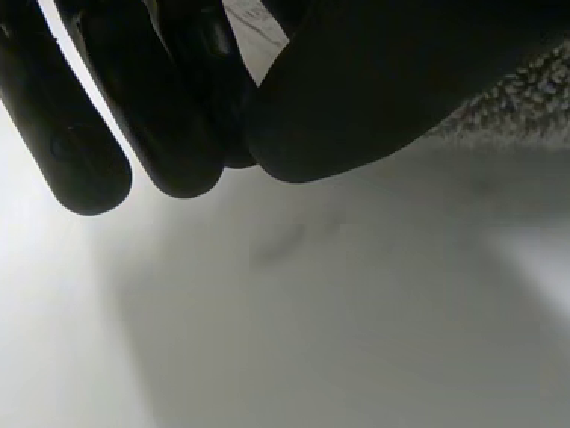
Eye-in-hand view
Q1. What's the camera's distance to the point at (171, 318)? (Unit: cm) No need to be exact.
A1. 17 cm.

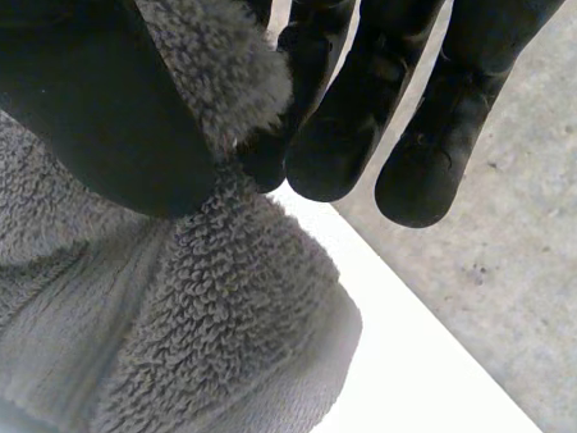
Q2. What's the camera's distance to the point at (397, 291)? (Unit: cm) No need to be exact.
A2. 58 cm.

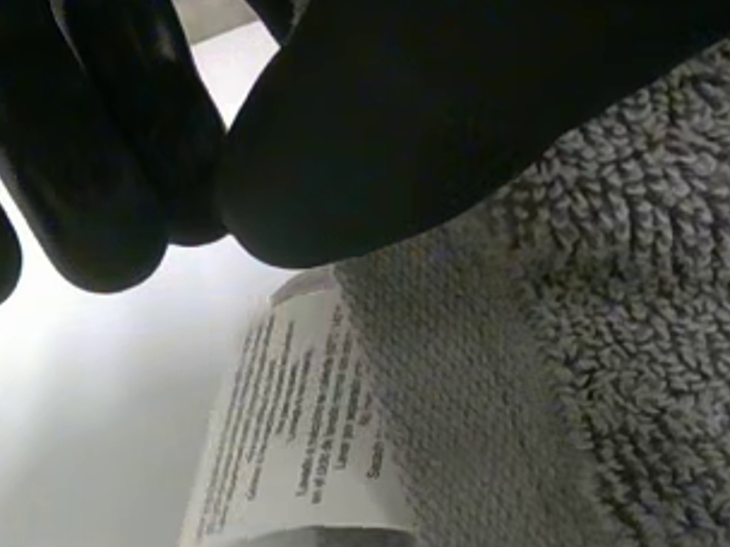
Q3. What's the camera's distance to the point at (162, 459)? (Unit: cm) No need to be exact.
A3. 17 cm.

